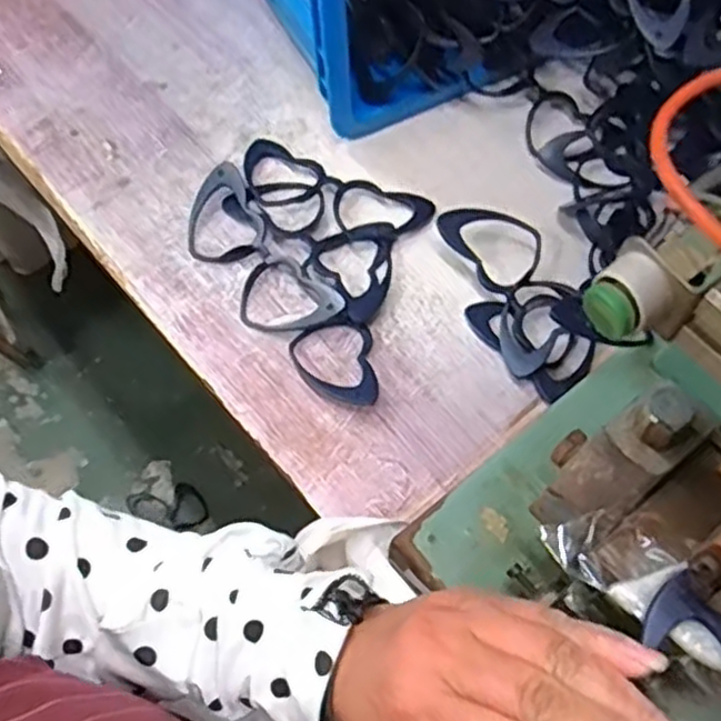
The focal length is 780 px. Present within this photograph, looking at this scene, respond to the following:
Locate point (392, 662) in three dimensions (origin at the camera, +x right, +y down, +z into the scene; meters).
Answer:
(0.011, 0.104, 0.257)

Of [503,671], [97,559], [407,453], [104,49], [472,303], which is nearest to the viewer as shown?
[503,671]

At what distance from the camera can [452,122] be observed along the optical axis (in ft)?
2.10

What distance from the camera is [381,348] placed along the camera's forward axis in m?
0.54

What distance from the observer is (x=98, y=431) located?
4.359ft

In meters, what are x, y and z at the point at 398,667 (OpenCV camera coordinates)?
(0.013, 0.104, 0.254)

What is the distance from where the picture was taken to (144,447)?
1.30 metres

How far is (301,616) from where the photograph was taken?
304mm

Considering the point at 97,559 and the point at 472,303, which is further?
the point at 472,303

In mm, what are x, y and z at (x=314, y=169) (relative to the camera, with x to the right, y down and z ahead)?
(-34, -142, 607)

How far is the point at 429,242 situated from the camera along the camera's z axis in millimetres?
575

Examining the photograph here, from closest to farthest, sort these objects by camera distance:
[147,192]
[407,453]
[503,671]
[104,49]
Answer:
[503,671] → [407,453] → [147,192] → [104,49]

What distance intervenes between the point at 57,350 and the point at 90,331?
65 mm

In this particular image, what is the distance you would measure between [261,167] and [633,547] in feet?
1.42

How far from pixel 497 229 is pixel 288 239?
0.491 feet

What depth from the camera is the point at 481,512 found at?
0.43 m

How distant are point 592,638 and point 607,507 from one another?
0.06m

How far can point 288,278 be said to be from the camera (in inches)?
22.06

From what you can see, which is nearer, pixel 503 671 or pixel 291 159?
pixel 503 671

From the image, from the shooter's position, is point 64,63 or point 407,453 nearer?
point 407,453

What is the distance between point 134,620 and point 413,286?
32.2cm

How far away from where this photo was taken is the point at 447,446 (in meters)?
0.50

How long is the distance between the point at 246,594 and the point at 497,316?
0.29m
